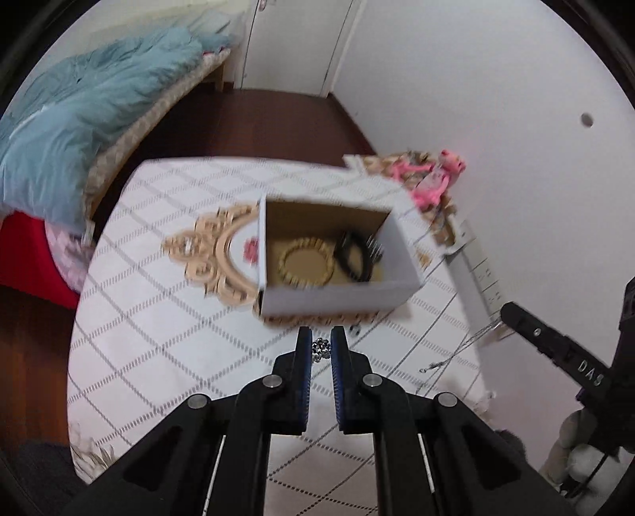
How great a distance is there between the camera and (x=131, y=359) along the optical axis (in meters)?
0.192

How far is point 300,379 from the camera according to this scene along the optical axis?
0.075 meters

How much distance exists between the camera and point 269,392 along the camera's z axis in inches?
2.64

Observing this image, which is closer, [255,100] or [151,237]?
[151,237]

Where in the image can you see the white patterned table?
[159, 318]

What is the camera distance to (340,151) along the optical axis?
141.4cm

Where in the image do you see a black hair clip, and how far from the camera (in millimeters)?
[353,254], 347 millimeters

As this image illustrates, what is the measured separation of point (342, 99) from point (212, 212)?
2065mm

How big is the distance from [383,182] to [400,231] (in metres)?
0.232

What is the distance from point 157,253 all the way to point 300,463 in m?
0.300

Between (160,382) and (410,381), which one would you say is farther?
(410,381)

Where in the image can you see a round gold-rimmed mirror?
(306,264)

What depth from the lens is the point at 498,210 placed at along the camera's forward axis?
0.628 m

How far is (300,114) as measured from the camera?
1.634 m

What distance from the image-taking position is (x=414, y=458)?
0.041 metres

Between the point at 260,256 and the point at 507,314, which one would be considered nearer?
the point at 507,314

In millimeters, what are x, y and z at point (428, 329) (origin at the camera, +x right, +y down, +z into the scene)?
(155, 85, 314)

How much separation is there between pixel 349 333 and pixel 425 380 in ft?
0.400

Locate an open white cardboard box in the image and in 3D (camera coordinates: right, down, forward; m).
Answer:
(337, 296), at (0.019, 0.027, 0.243)

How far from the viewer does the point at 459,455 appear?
39 millimetres

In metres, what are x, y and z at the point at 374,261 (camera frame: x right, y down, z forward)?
(0.078, -0.011, 0.342)
